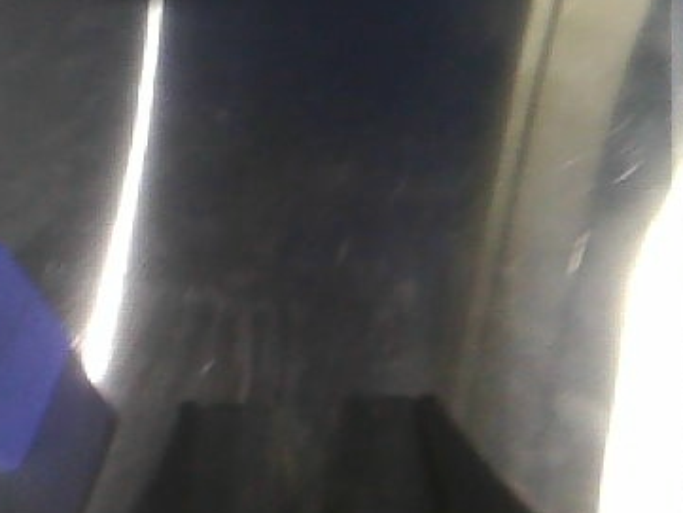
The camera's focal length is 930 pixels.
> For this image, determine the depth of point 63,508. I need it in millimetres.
Approx. 276 mm.
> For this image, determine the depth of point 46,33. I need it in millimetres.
Approx. 365 mm.
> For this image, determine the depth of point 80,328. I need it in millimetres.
Approx. 303 mm.
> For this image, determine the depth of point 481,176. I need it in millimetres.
Approx. 337 mm.
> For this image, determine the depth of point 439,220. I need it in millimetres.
Approx. 328 mm.
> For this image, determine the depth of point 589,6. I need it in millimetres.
Approx. 378 mm.
